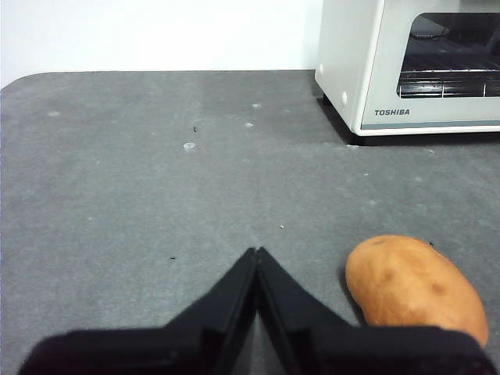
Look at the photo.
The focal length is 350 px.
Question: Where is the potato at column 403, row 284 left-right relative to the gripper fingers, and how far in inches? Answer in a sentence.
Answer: The left-right offset of the potato at column 403, row 284 with respect to the end effector is 3.2 inches to the right.

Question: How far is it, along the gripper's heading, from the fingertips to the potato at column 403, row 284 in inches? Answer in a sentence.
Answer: The fingertips would come level with the potato at column 403, row 284 after a forward move of 2.5 inches.

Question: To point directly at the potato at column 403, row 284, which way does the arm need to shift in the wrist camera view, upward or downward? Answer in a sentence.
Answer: Seen from the hand camera, aiming at the potato at column 403, row 284 calls for a shift down.

